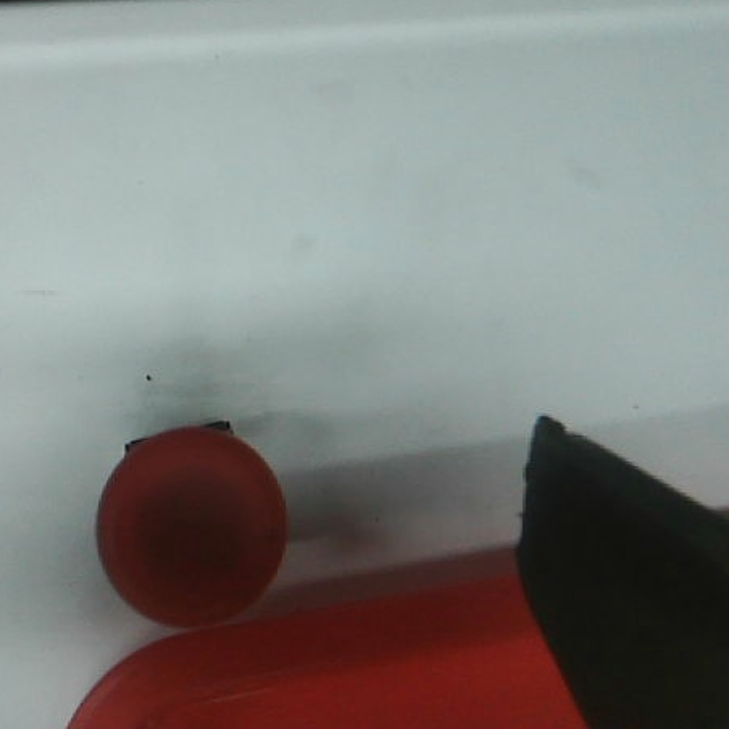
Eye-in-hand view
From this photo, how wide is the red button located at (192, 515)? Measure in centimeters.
3.8 cm.
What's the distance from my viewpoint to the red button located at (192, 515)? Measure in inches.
6.2 in.
